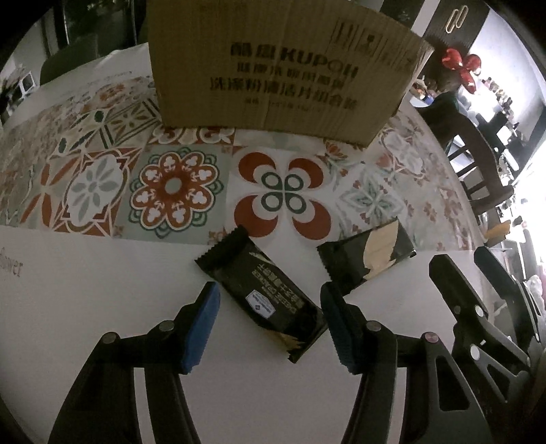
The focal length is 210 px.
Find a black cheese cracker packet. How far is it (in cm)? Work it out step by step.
Pixel: (264, 292)
Edge pixels: (245, 311), (284, 273)
Size in the image = √((284 - 245)² + (311 - 273)²) = 54 px
True size ≈ 3.4 cm
Distance from the camera = focal length × true size / size in the image = 210 × 3.4 / 54 = 13.2 cm
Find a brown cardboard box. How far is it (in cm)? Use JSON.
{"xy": [325, 68], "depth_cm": 12.6}
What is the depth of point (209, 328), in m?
0.092
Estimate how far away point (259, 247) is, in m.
0.146
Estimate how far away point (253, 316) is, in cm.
11.8
